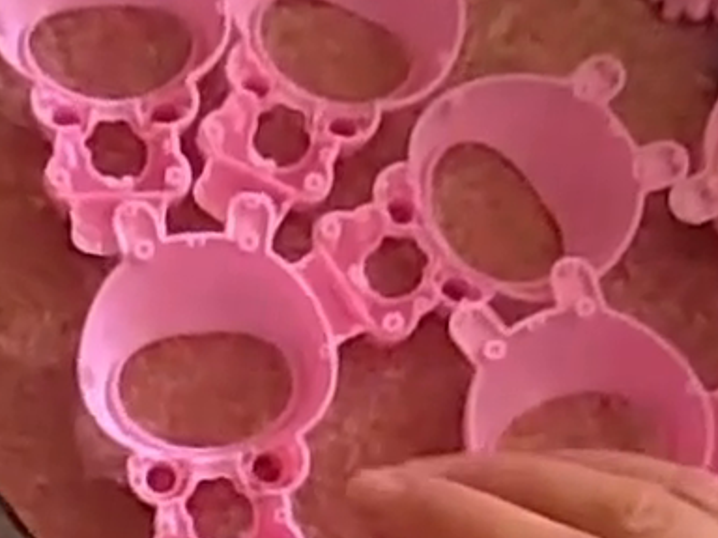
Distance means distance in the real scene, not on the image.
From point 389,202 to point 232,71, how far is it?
0.177 ft

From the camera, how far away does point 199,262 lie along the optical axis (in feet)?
1.10

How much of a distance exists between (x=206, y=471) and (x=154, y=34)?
0.13 metres

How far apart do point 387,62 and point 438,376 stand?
9.3 centimetres

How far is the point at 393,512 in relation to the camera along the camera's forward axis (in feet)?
0.88

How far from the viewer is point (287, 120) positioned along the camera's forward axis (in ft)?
1.24

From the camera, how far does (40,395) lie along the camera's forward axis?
13.23 inches

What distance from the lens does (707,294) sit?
378 millimetres

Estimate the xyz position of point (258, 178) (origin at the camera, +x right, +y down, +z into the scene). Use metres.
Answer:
(-0.026, -0.023, 0.351)

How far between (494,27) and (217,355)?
5.00 inches

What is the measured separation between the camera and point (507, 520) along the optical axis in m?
0.26

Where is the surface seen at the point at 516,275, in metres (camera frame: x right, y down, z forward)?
(0.042, 0.002, 0.368)

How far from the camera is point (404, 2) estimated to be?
38.0 centimetres

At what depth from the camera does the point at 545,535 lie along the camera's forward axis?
0.833ft

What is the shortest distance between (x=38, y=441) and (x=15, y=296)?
0.132 ft

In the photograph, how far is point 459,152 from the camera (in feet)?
1.25

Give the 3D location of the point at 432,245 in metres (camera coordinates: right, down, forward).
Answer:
(0.019, -0.006, 0.357)

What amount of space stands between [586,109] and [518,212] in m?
0.03
